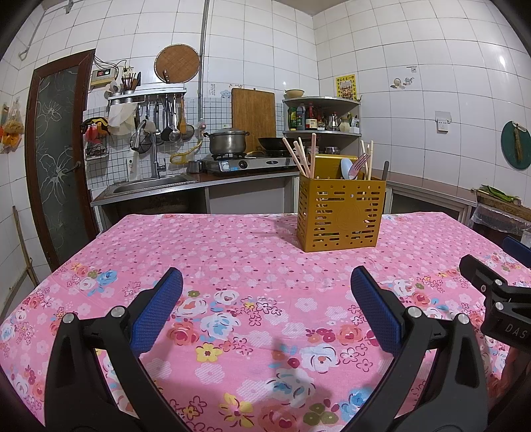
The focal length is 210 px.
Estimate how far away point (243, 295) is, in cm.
24.2
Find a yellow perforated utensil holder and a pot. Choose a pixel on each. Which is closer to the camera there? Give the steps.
Yellow perforated utensil holder: pixel (340, 213), depth ≈ 33.6 cm
Pot: pixel (227, 140), depth ≈ 121.3 cm
Comparison: 33.6 < 121.3
Closer to the camera: yellow perforated utensil holder
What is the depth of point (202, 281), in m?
0.266
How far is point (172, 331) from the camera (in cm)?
17.5
